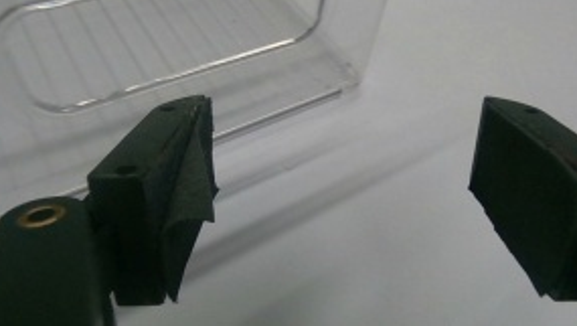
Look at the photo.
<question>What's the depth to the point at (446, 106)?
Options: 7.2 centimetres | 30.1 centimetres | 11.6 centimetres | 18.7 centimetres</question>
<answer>18.7 centimetres</answer>
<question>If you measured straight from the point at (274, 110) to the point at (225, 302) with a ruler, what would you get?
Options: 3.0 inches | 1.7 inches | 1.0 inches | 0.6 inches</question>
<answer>3.0 inches</answer>
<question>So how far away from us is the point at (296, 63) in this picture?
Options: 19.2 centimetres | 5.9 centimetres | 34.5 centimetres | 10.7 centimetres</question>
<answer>19.2 centimetres</answer>
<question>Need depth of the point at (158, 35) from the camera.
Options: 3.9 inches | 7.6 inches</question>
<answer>7.6 inches</answer>
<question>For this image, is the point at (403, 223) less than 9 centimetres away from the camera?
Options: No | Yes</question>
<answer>No</answer>
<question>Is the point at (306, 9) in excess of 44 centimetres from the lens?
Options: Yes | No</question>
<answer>No</answer>
